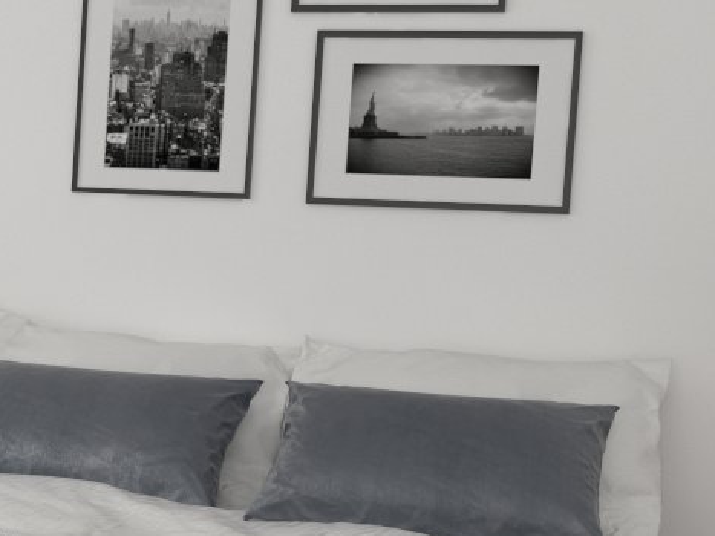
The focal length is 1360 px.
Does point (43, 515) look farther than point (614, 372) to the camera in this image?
No

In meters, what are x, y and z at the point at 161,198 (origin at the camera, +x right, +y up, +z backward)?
(-0.57, 0.20, -3.97)

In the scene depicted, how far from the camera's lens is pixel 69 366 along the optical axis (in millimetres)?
3641

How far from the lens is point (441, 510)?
10.1 ft

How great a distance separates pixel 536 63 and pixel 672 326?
0.79 meters

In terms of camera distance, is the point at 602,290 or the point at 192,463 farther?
the point at 602,290

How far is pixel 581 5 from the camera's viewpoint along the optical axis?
3.80 meters

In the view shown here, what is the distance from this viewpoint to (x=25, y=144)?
159 inches

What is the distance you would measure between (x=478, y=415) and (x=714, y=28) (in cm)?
125

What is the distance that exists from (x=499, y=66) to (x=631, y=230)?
0.57 meters

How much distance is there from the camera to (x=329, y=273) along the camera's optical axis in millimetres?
3872

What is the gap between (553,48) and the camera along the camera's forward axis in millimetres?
3796

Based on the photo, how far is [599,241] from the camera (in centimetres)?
376

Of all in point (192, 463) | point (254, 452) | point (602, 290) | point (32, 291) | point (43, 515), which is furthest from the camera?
point (32, 291)

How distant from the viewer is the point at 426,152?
12.6 feet

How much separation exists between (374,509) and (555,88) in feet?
4.34

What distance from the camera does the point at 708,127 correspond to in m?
3.73

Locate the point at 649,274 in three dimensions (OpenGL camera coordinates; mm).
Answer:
(768, -23, -3731)

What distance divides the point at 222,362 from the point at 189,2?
1070 millimetres

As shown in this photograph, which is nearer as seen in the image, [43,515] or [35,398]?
[43,515]

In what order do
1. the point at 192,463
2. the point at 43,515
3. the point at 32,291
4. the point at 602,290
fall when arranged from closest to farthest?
the point at 43,515 < the point at 192,463 < the point at 602,290 < the point at 32,291

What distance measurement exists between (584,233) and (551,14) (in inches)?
23.4

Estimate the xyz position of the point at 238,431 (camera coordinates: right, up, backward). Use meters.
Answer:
(-0.31, -0.43, -3.53)
